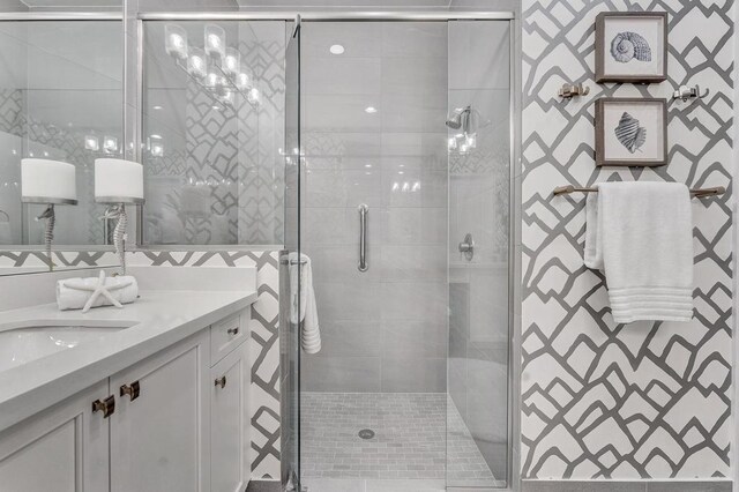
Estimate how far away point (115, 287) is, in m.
1.17
